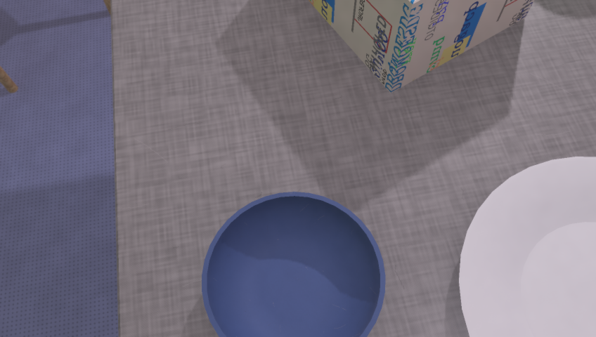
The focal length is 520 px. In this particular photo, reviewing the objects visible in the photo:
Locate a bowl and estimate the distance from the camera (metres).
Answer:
[293,271], 0.333 metres

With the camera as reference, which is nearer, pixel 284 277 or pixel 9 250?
pixel 284 277

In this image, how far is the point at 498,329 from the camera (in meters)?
0.306

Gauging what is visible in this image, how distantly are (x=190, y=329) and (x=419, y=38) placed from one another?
245 mm

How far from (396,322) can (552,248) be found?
0.115 metres

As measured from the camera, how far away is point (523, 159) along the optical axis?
1.220 feet

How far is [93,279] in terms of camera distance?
4.026 feet

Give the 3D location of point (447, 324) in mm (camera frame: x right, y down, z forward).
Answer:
(93, 96, 320)

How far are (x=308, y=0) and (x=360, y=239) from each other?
0.227 meters

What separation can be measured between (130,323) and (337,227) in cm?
14.3

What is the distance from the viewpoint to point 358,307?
1.029 feet

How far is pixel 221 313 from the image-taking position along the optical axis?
1.005 feet

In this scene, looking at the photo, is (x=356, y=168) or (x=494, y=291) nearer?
(x=494, y=291)

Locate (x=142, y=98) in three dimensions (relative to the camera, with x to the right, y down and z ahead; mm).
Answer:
(-121, -54, 402)

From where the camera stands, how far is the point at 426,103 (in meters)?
0.395

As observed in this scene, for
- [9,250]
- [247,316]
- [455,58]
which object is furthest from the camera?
[9,250]

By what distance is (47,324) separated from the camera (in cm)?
118.1

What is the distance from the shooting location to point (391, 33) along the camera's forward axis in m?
0.354
